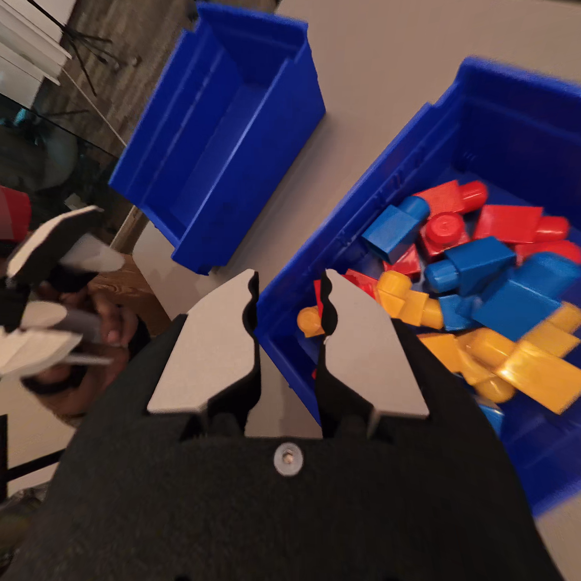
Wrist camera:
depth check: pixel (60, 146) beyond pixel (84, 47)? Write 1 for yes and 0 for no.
0
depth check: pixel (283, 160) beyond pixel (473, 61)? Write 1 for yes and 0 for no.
1
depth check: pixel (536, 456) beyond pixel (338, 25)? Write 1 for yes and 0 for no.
0
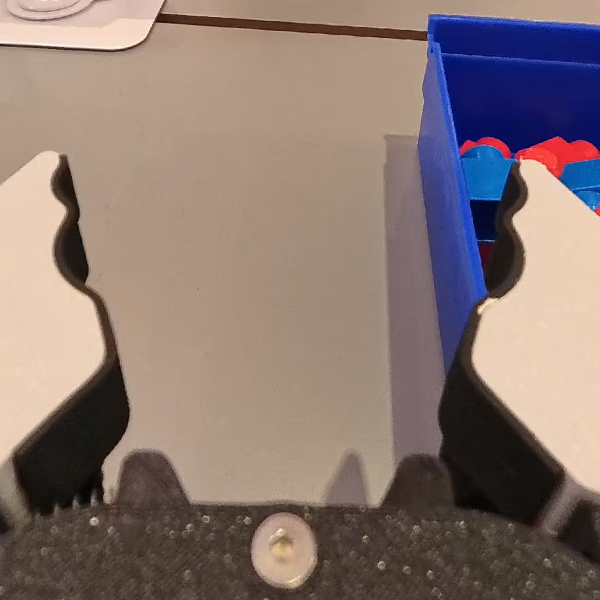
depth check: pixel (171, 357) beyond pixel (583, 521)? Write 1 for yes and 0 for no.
1
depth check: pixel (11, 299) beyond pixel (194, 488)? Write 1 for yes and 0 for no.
0
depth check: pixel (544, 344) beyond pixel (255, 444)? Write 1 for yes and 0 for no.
0
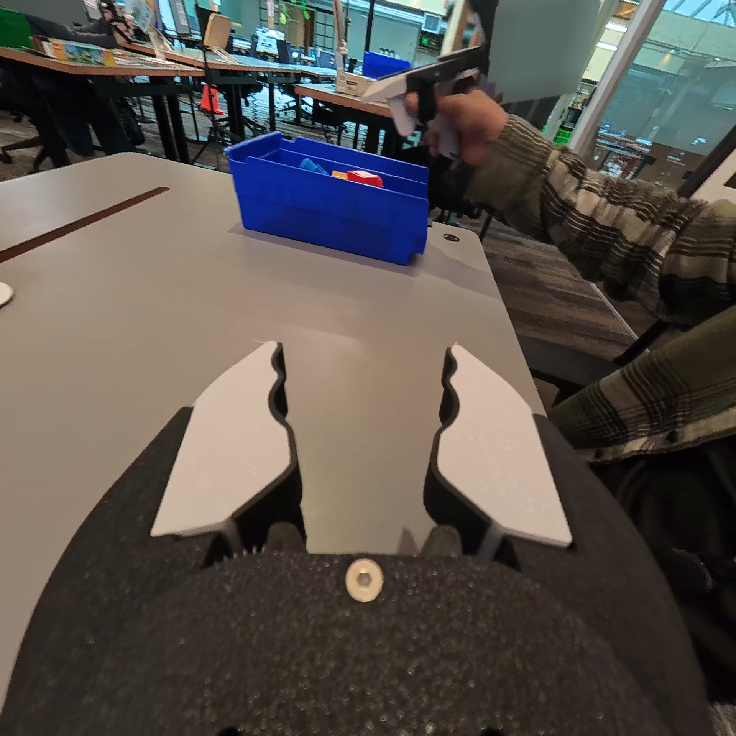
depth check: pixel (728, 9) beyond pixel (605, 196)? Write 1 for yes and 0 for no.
1
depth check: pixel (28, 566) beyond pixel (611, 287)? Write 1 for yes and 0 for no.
0
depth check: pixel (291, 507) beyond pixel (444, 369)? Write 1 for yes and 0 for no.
0
